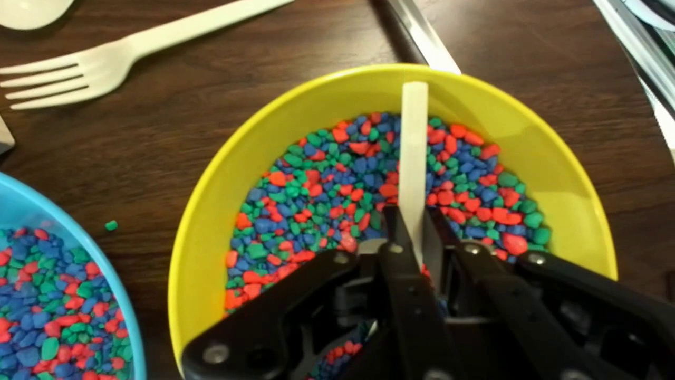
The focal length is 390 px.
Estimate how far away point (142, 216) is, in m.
0.202
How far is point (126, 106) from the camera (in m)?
0.205
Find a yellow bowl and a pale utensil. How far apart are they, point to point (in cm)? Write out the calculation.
Yellow bowl: pixel (570, 211), depth ≈ 16.4 cm
Pale utensil: pixel (413, 148), depth ≈ 16.2 cm
Gap across the image ≈ 7.2 cm
Depth gap = 16.4 − 16.2 = 0.2 cm
Straight-line distance = √(gap across the image² + depth gap²) = √(7.2² + 0.2²) = 7.2 cm
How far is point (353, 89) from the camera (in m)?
0.160
